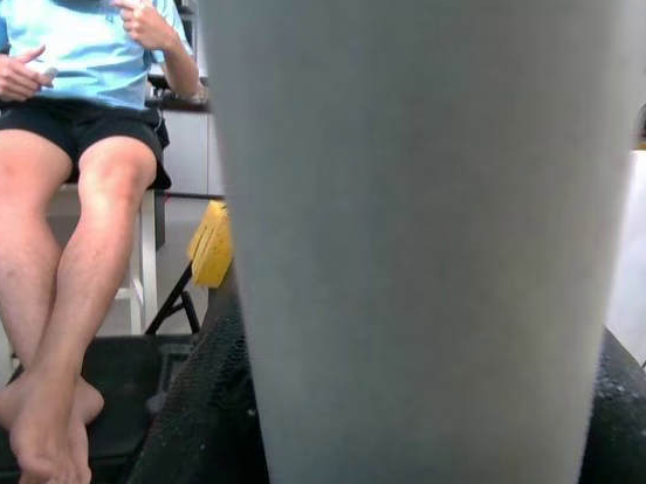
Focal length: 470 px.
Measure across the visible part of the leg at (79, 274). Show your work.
Actual size ≈ 66.5 cm
Opposite edges: (36, 474), (109, 138)
Size in pixels = sqrt((109 - 36)^2 + (474 - 138)^2) = 344 px
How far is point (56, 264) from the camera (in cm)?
90.7
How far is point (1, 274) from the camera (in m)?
0.86
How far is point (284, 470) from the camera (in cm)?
6.2
